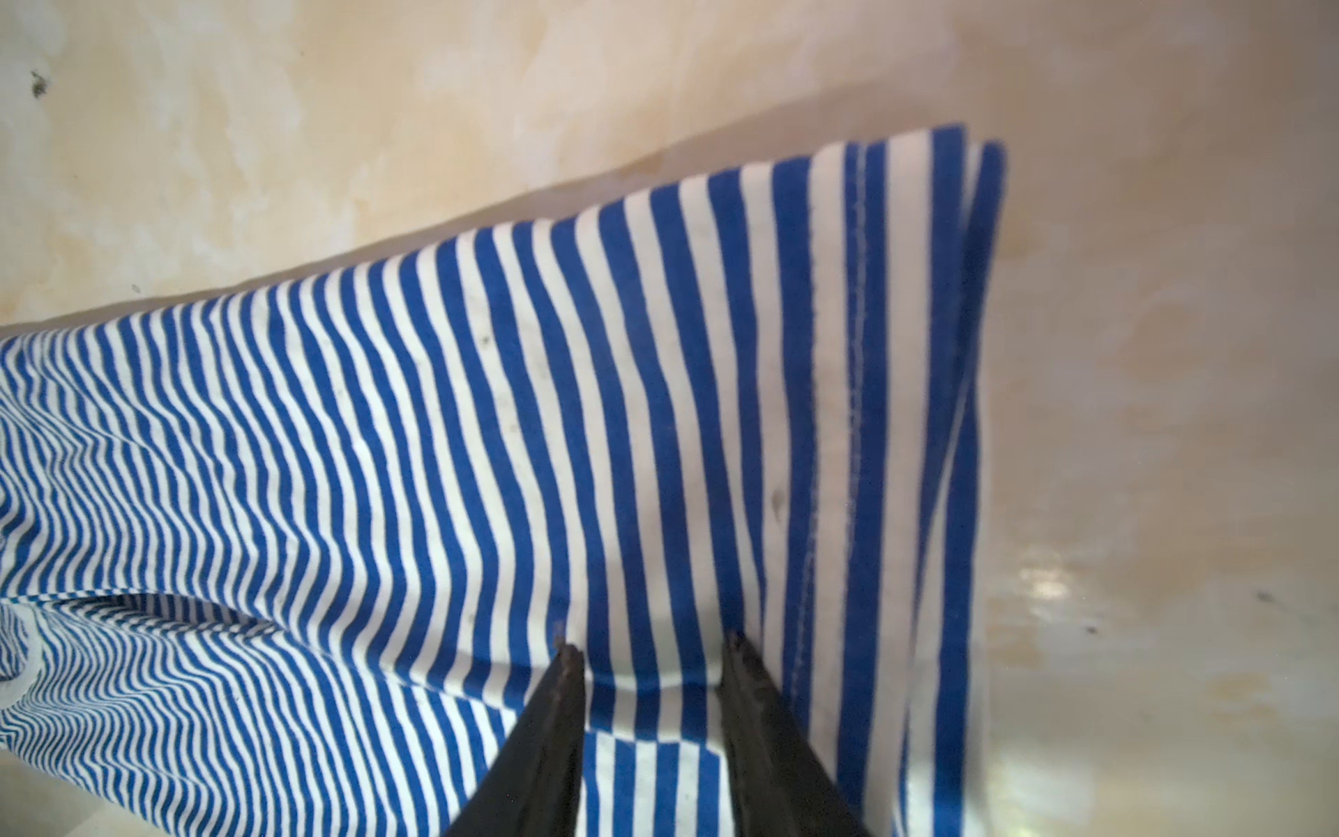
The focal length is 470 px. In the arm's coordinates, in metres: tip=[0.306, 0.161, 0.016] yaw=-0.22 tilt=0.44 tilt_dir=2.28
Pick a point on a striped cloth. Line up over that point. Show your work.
Striped cloth: at (621, 428)
Spot straight below the gripper: (662, 667)
Error right in the image ~ -0.009 m
Error up in the image ~ 0.046 m
Image right, in the arm's axes = (cos(yaw), sin(yaw)) = (cos(-0.22), sin(-0.22)) = (0.976, -0.218)
Image up, in the arm's axes = (-sin(yaw), cos(yaw)) = (0.218, 0.976)
Move = error right * image right + error up * image up = -0.009 * (0.976, -0.218) + 0.046 * (0.218, 0.976) = (0.001, 0.047) m
New position = tip + move = (0.306, 0.161) + (0.001, 0.047) = (0.307, 0.208) m
Distance to move = sqrt(0.001**2 + 0.047**2) = 0.047 m
Already lined up (within 0.02 m)? 0.047 >= 0.02, so no
